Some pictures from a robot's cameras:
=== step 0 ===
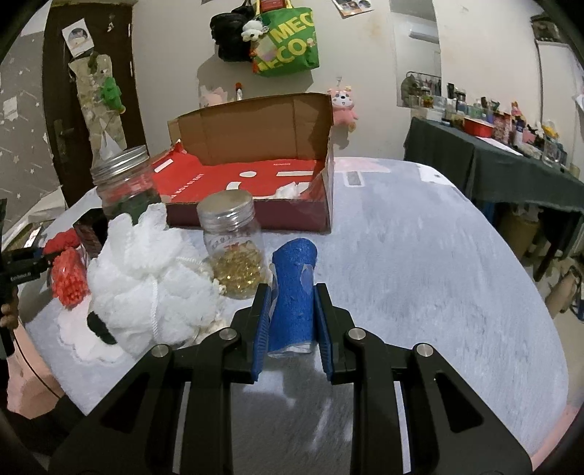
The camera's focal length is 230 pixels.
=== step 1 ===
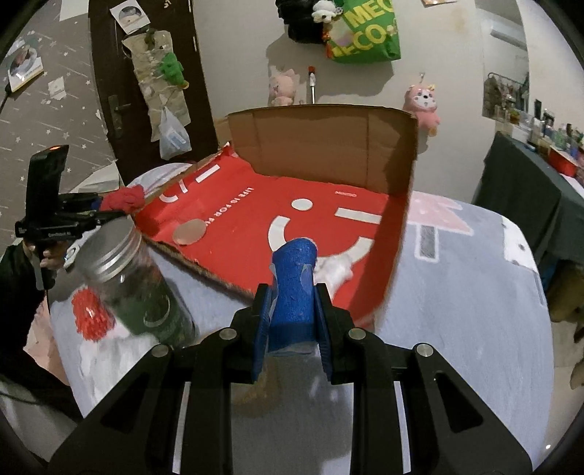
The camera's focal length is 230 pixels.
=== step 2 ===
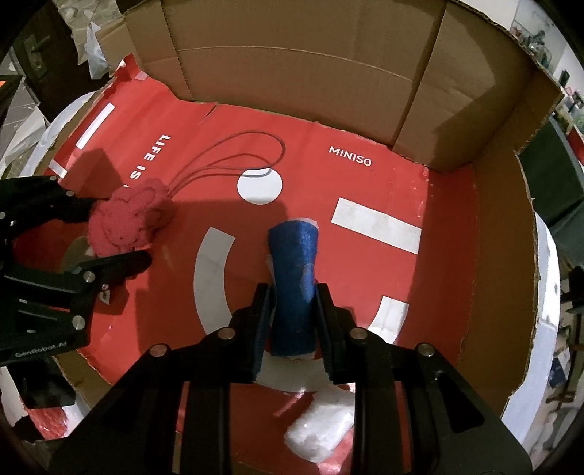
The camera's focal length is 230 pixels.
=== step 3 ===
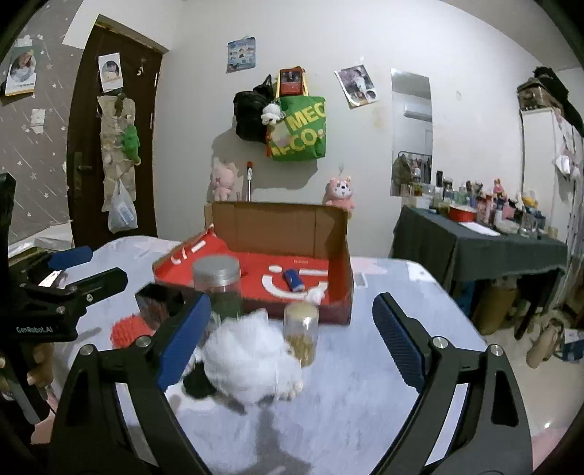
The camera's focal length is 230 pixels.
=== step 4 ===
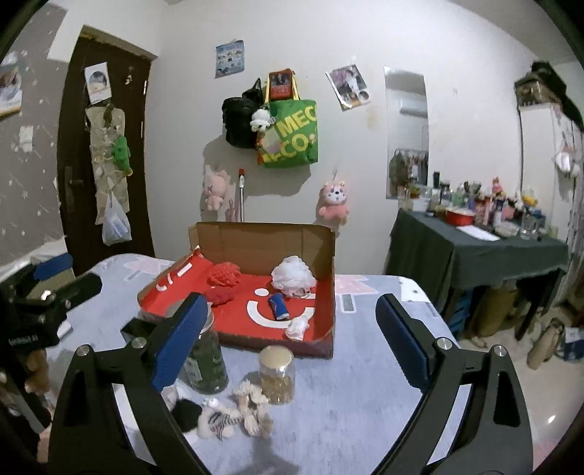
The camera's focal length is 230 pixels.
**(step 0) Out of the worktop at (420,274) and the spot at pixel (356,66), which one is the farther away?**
I'd go with the spot at pixel (356,66).

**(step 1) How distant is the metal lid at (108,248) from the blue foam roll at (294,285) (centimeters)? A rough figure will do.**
Straight line: 12 cm.

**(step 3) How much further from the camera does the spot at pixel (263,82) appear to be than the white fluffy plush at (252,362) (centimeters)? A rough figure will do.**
105 cm farther.

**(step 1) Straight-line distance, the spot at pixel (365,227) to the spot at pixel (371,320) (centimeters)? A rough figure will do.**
Roughly 18 cm in a straight line.

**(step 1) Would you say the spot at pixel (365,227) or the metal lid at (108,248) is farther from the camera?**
The spot at pixel (365,227) is deeper.

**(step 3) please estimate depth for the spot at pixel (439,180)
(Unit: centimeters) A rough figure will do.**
Approximately 124 cm.

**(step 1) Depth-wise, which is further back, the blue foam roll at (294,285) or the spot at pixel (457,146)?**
That would be the spot at pixel (457,146).

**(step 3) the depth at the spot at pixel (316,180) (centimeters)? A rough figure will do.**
Maybe 139 cm.

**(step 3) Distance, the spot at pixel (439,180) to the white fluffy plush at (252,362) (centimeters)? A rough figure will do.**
Best guess: 156 cm.

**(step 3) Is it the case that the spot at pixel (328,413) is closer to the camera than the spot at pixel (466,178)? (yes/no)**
Yes.

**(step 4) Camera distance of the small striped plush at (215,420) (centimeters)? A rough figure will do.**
That's 19 cm.

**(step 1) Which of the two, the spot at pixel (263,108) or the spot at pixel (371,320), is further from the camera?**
The spot at pixel (263,108) is further.

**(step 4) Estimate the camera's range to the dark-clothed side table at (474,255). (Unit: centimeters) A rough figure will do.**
Maybe 67 cm.

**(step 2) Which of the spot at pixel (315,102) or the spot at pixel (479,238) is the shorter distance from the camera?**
It's the spot at pixel (479,238).

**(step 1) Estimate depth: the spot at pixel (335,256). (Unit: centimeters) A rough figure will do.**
Depth: 22 cm.

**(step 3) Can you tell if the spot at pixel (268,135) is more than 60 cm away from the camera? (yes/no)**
Yes.

